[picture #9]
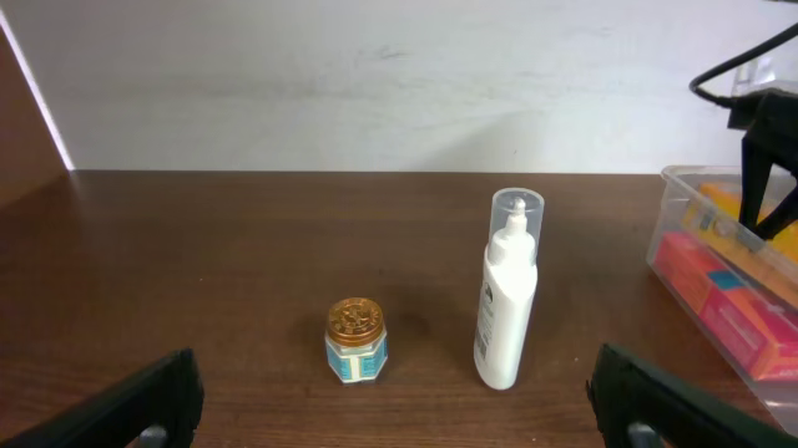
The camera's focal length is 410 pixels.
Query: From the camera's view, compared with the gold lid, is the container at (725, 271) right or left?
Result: Right.
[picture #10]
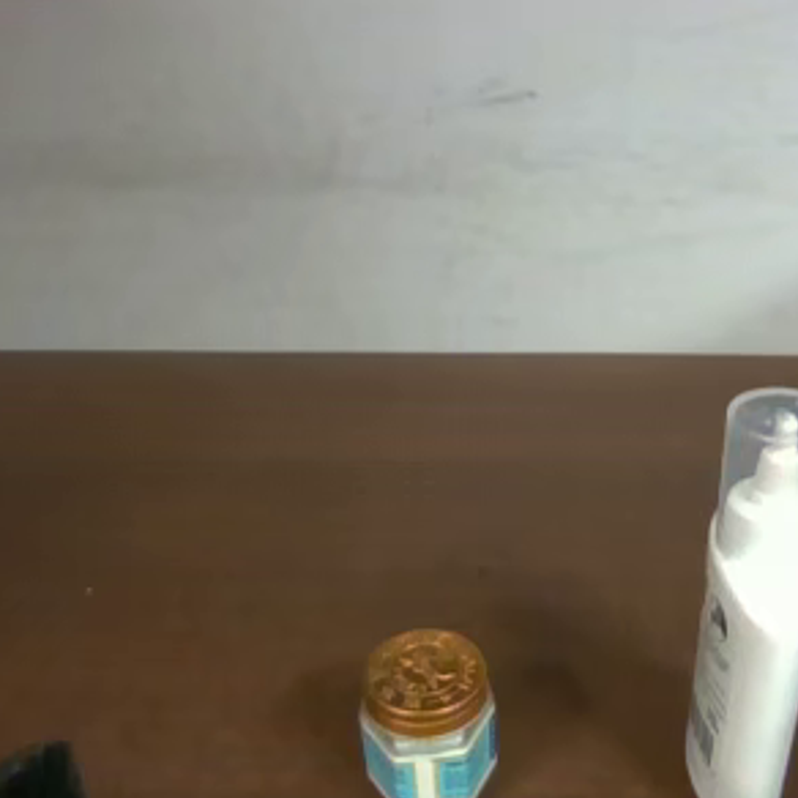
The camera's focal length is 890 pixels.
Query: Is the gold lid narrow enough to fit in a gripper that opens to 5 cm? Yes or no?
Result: Yes.
